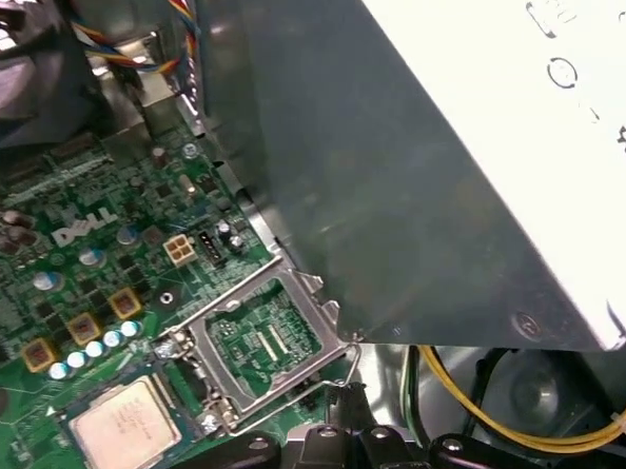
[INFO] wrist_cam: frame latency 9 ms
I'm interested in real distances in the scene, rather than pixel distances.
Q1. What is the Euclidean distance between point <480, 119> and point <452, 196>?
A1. Estimated: 14 millimetres.

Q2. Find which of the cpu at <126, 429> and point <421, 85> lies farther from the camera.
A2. The cpu at <126, 429> lies farther out.

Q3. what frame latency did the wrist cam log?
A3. The wrist cam logged a frame latency of 9 ms.

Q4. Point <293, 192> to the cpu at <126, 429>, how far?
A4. About 116 millimetres.

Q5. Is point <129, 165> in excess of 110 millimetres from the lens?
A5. Yes

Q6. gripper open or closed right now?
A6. Looks closed

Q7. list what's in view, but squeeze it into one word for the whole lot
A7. Electronics

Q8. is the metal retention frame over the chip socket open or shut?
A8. It's open, swung away from the chip.

